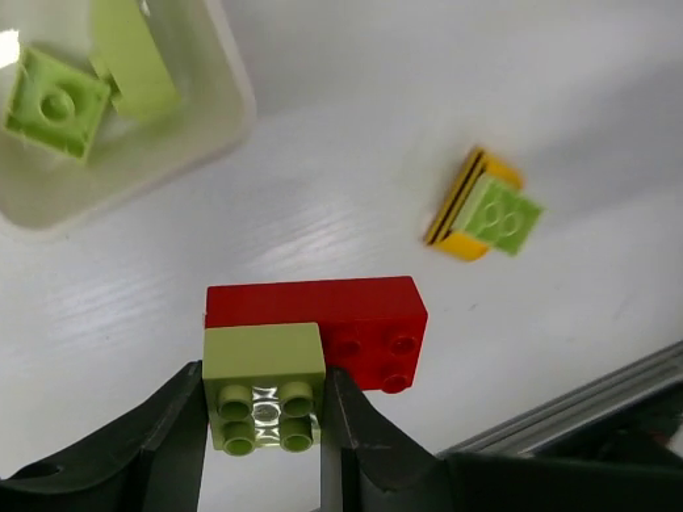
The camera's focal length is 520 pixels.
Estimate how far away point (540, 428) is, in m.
0.451
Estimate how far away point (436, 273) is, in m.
0.330
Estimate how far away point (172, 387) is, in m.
0.124
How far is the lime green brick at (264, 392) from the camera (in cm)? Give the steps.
Physical size ≈ 3.3 cm
Opposite edges: (261, 326), (268, 446)
Size in the image = √((268 − 261)² + (446 − 326)²) = 120 px
Depth = focal length × physical size ÷ size in the image = 520 × 3.3 ÷ 120 = 14.3 cm
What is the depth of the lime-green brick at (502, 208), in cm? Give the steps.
Physical size ≈ 3.1 cm
Opposite edges: (484, 243), (513, 188)
Size in the image = √((513 − 484)² + (243 − 188)²) = 62 px
Depth = focal length × physical size ÷ size in the image = 520 × 3.1 ÷ 62 = 26.0 cm
